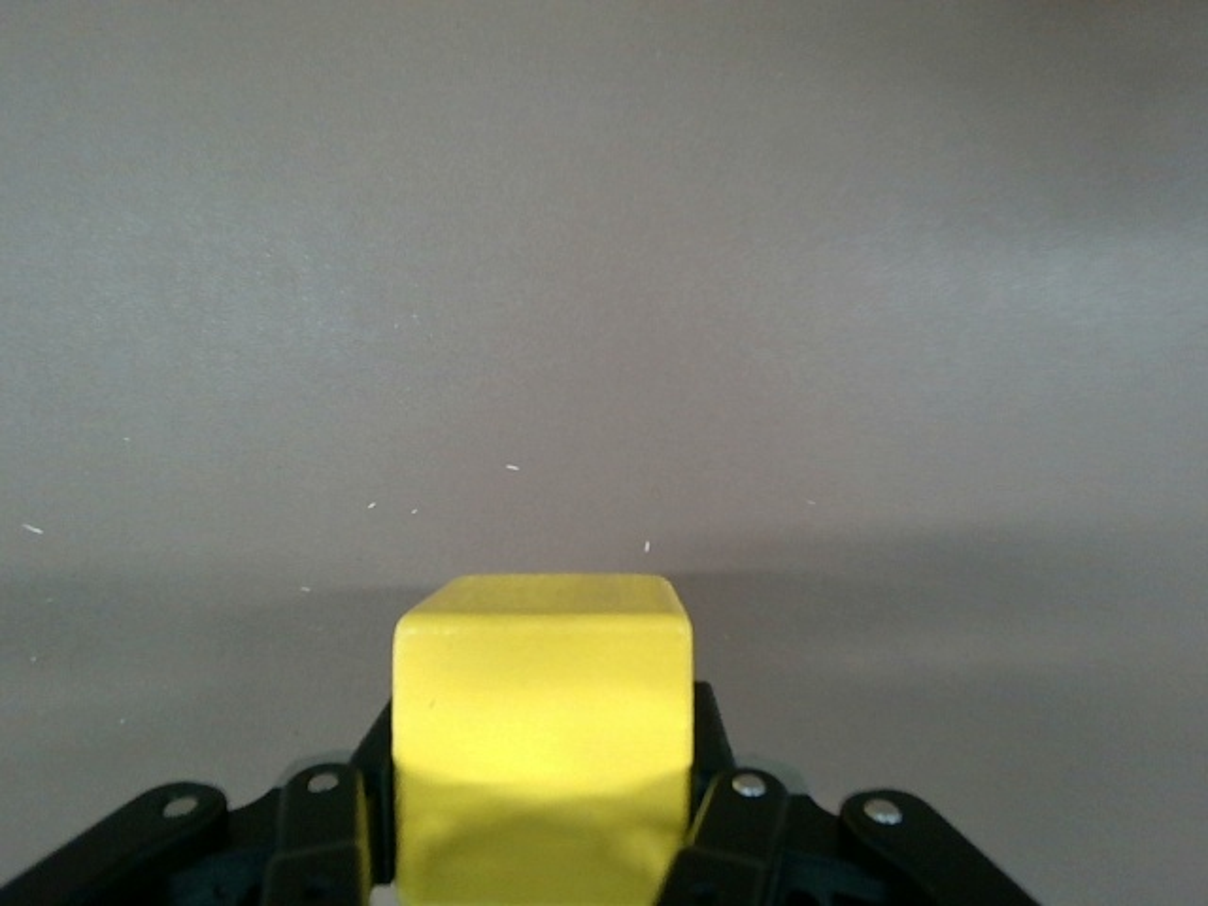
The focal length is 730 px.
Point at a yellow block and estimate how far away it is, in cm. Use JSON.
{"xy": [542, 687], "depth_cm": 11.8}
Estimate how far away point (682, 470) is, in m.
0.235
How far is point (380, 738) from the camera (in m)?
0.131
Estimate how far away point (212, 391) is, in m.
0.233
